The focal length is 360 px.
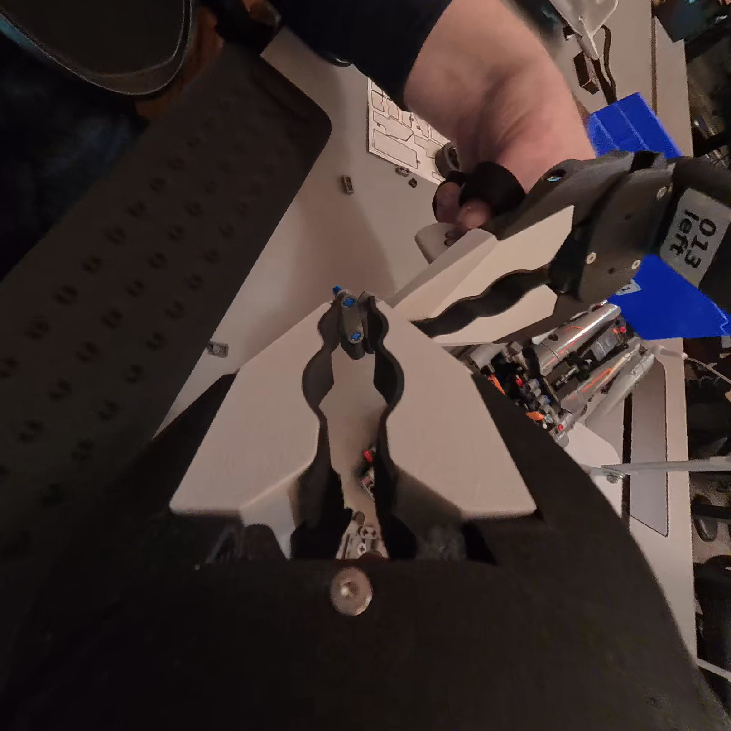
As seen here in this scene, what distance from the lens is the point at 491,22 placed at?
0.643 feet

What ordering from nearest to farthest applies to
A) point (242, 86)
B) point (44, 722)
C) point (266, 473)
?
point (44, 722)
point (266, 473)
point (242, 86)

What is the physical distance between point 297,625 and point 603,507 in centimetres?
5.5

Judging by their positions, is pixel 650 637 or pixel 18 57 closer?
pixel 650 637

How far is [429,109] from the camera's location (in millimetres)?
228

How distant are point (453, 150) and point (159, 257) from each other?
1.080 feet

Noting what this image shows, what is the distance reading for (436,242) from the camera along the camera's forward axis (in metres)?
0.19

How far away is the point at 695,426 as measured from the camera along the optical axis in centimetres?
164.9

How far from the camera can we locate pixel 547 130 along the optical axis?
181 mm

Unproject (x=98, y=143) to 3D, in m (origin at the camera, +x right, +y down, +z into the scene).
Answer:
(-0.230, -0.191, 0.291)

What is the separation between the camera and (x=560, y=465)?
0.245 feet

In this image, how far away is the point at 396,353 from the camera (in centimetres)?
10.3

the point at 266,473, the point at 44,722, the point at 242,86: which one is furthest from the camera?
the point at 242,86

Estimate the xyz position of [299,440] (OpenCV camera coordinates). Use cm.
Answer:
(-1.4, 1.5, 7.7)

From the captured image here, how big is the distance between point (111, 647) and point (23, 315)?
0.649 ft

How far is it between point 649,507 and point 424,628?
59.3 centimetres

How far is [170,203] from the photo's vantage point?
217mm

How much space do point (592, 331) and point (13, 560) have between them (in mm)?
408

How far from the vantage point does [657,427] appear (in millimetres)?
548

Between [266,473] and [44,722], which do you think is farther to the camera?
[266,473]

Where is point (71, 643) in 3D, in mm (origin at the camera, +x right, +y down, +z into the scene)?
(-38, 36, 49)

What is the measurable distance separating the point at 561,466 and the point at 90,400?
8.28 inches
